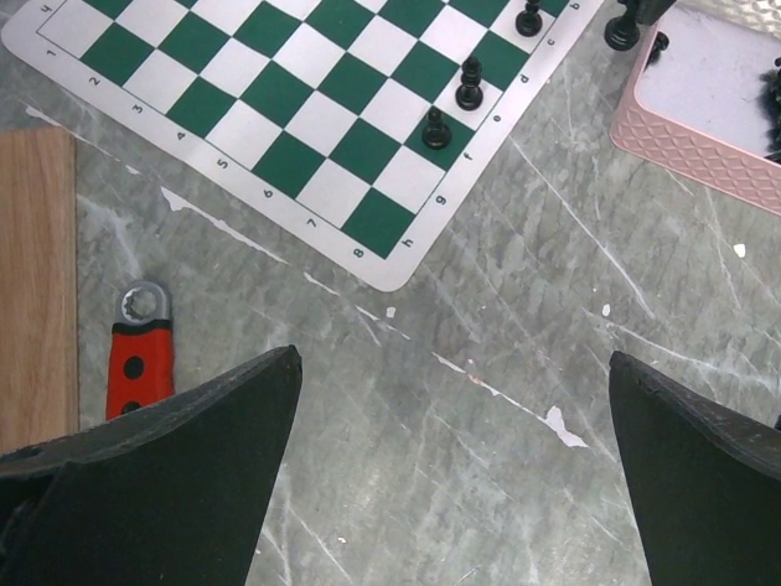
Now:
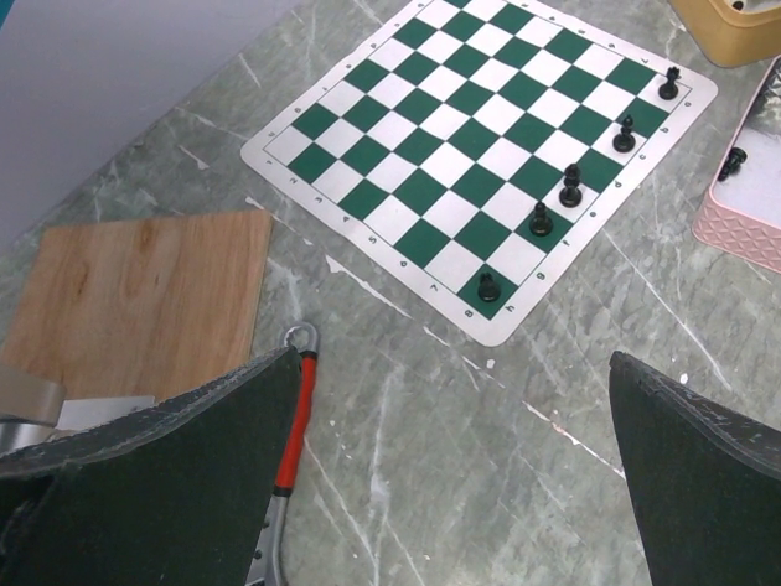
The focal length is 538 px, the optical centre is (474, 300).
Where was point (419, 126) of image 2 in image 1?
[265, 1]
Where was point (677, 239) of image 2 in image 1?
[593, 147]
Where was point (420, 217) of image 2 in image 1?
[283, 129]
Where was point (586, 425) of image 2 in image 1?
[506, 373]
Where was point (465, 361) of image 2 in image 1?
[360, 311]
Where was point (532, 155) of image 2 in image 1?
[418, 41]
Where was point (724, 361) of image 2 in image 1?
[647, 286]
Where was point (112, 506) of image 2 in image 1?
on the gripper
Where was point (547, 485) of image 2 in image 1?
[467, 443]
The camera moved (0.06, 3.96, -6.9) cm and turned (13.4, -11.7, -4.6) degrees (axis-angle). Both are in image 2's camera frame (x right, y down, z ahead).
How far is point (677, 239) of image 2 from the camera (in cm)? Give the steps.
In image 1: (593, 147)
Lens distortion: small
Without the rotation = (593, 147) rotated by (-13.4, 11.7, 4.6) degrees = (716, 286)
Shift in y = 286 - 239 = 47 px
Pixels from centre = 286 - 300 = -14 px
Depth = (focal length · move down - pixels from centre · move ahead) / shift = (538 · 3.96 - (-14) · (-6.9)) / 47 = (2130.48 - 96.6) / 47 = 2033.88 / 47 = 43.3 cm
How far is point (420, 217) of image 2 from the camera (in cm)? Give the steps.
In image 1: (283, 129)
Lens distortion: small
Without the rotation = (283, 129) rotated by (-13.4, 11.7, 4.6) degrees = (414, 256)
Shift in y = 256 - 217 = 39 px
Pixels from centre = 256 - 300 = -44 px
Depth = (focal length · move down - pixels from centre · move ahead) / shift = (538 · 3.96 - (-44) · (-6.9)) / 39 = (2130.48 - 303.6) / 39 = 1826.88 / 39 = 46.8 cm
